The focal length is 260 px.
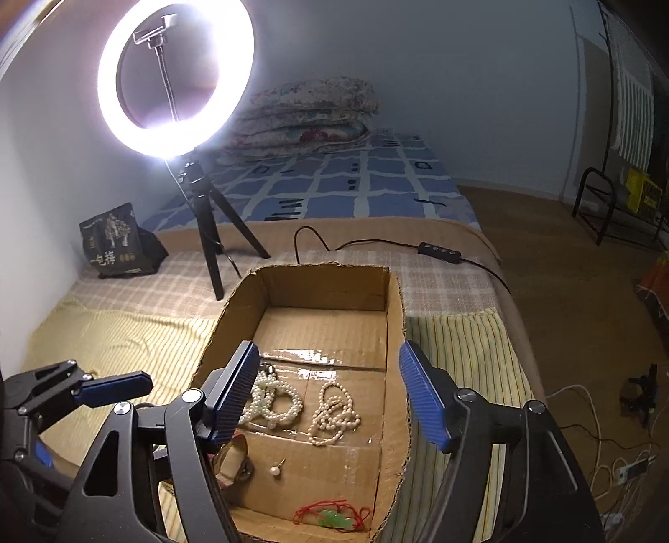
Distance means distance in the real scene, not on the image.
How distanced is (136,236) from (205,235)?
0.651ft

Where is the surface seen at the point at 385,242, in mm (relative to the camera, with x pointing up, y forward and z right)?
(58, 417, 93)

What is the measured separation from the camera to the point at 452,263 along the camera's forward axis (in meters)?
0.36

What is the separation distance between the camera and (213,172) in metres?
0.98

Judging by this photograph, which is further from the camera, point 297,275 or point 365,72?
point 365,72

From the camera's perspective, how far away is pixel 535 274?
778 millimetres

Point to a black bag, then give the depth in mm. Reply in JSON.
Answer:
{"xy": [115, 242], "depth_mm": 398}

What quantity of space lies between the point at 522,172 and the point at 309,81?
140.1cm

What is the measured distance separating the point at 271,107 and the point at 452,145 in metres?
1.04

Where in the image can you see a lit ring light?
(176, 79)

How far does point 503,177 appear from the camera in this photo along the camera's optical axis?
1280 millimetres

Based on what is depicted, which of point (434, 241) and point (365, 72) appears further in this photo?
point (365, 72)

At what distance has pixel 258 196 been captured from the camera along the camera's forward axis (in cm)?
67.4

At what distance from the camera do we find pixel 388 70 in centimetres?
101.7

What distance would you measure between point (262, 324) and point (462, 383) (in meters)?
0.23

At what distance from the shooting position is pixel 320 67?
1.05 metres

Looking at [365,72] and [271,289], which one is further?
[365,72]

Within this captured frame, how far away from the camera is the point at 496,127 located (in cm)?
109.1

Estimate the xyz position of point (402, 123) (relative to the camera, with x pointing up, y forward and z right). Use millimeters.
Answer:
(867, 1218, 413)
